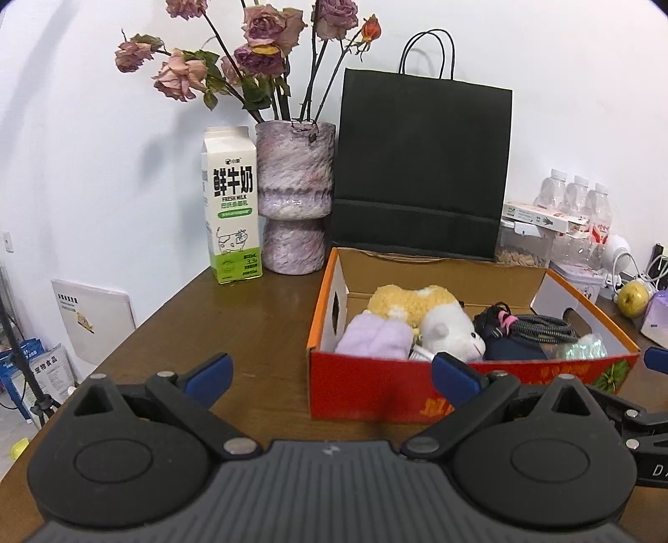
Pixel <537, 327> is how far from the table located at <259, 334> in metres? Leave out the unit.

0.304

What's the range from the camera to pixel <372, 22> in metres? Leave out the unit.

0.258

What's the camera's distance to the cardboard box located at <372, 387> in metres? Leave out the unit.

0.213

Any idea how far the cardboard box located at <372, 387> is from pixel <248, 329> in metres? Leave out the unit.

0.192

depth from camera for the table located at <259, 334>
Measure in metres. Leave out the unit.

0.347

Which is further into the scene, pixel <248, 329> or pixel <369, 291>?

pixel <369, 291>

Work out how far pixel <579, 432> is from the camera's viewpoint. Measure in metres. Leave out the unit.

0.050

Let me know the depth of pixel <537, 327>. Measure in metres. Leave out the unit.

0.266

